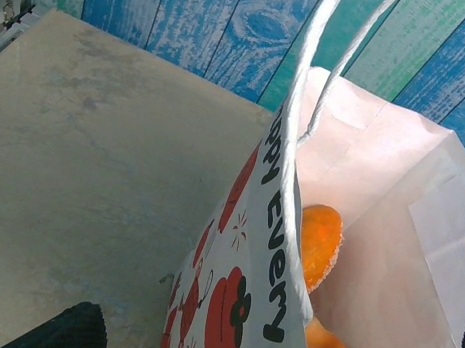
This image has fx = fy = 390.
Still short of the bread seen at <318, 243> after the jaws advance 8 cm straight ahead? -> Yes
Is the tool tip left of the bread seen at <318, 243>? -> Yes
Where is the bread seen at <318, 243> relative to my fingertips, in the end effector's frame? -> 2.5 cm right, 9.2 cm down, 16.2 cm forward
